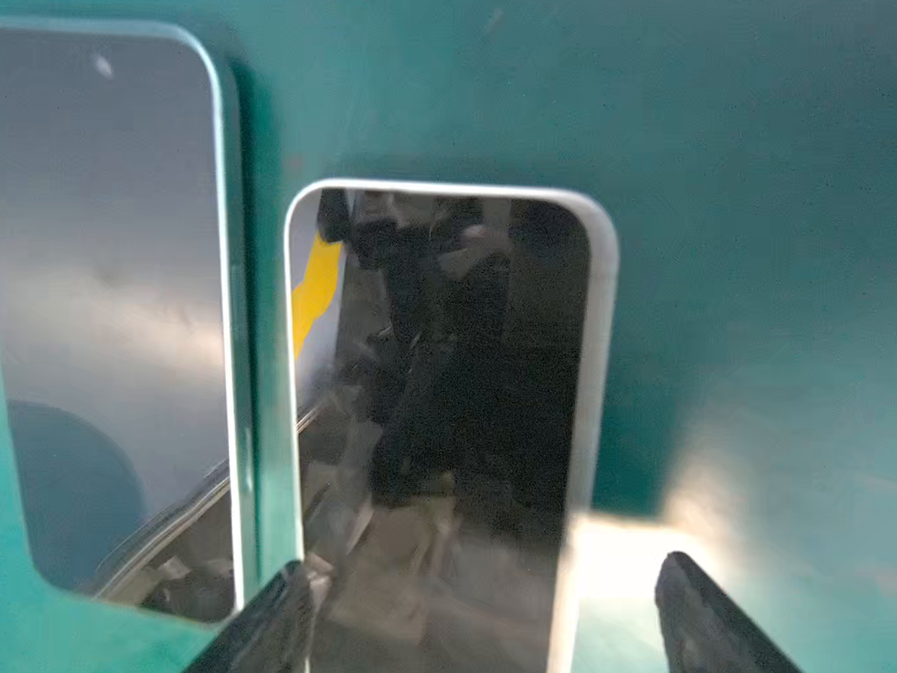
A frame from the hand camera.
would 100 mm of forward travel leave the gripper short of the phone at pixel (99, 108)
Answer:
no
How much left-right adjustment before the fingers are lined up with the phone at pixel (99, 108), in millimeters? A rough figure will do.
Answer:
90 mm left
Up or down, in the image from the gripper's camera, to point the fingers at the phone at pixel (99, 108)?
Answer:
up
